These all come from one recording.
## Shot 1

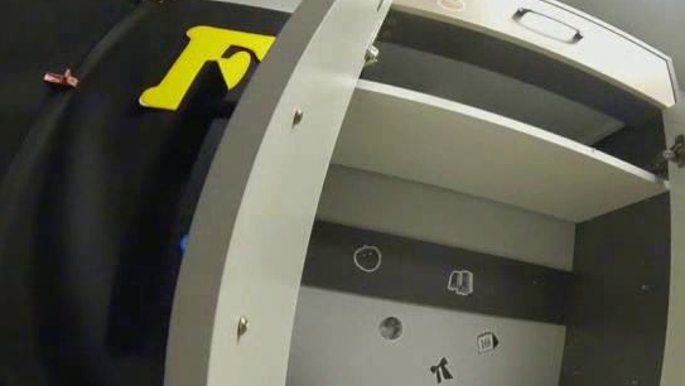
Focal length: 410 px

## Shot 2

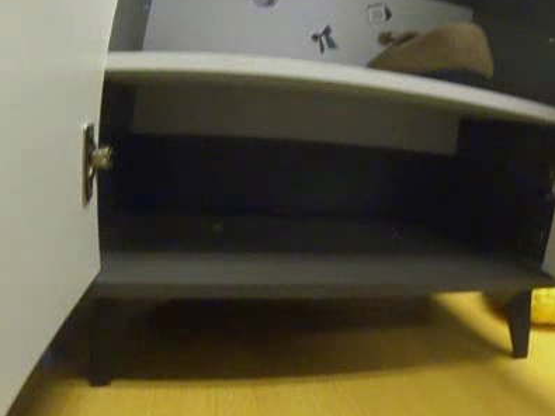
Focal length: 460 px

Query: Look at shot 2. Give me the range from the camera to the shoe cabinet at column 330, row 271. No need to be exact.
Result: Looks like 43 centimetres.
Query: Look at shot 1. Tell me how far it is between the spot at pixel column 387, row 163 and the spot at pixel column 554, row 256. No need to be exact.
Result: Around 37 centimetres, point to point.
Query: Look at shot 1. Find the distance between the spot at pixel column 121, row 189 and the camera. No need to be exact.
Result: 84 centimetres.
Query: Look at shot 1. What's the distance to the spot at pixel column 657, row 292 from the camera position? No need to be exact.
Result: Around 42 centimetres.
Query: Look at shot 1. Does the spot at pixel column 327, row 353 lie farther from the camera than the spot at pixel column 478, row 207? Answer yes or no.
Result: No
